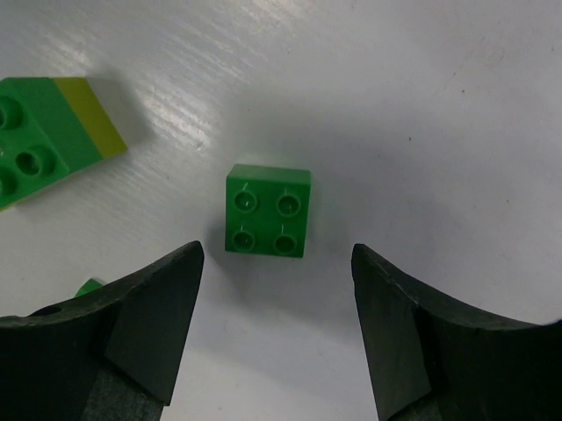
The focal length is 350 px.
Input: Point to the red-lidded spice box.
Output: I don't see the red-lidded spice box anywhere in the frame.
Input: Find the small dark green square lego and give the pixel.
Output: column 268, row 210
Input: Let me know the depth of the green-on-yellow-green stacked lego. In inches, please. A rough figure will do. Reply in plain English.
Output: The picture puts the green-on-yellow-green stacked lego at a depth of 4in.
